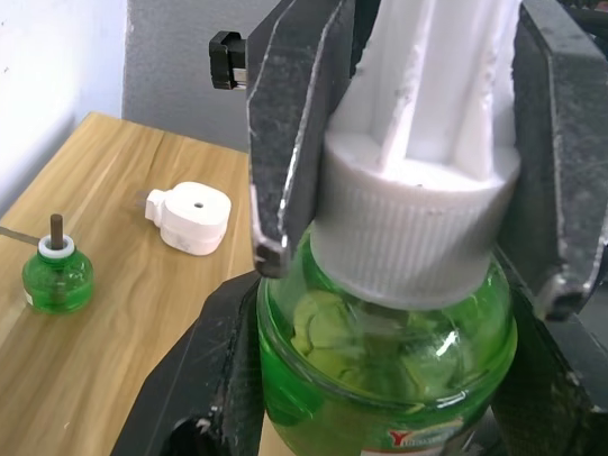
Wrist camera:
Starting from the middle of the photo, should the arm slide left or right to avoid the mosquito repellent heater?

right

If you ran a tape measure from the lens to each object, which of the mosquito repellent heater or the green liquid bottle located at (386, 361) would give the larger reading?

the mosquito repellent heater

Would a gripper entering from the right border of the photo reach the mosquito repellent heater sooner than one entering from the left border?

no

If a photographer sorted just the green liquid bottle located at (386, 361) and the mosquito repellent heater into near and far layers, would the mosquito repellent heater go in the foreground or the background?

the background

